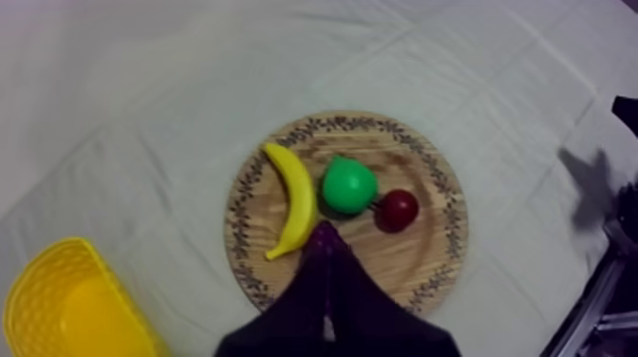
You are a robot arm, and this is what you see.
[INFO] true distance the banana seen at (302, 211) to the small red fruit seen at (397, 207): 4.6 inches
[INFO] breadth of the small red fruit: 1.8 inches
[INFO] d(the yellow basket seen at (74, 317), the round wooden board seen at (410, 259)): 19.4 inches
